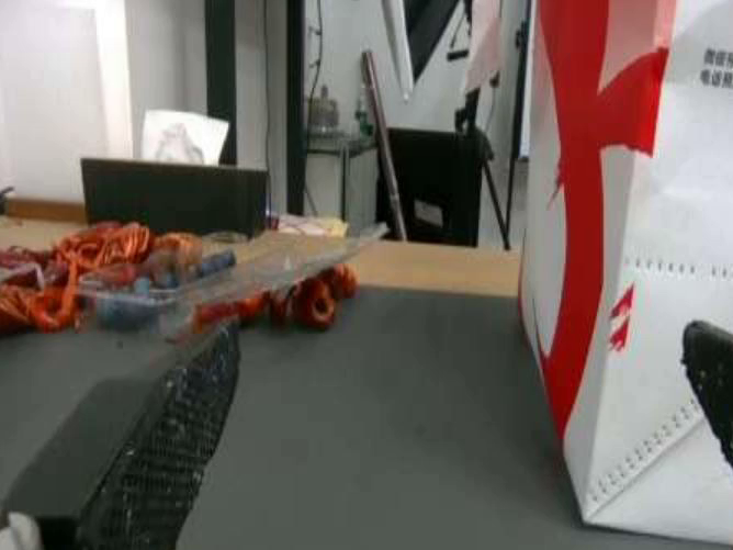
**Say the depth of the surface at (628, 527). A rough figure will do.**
Estimated at 10 inches.

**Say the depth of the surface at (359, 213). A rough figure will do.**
Estimated at 91 inches.

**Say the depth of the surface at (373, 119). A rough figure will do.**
Estimated at 100 inches.

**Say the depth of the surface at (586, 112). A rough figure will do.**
Estimated at 10 inches.

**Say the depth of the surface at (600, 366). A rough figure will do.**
Estimated at 9 inches.

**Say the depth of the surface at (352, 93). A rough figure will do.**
Estimated at 109 inches.

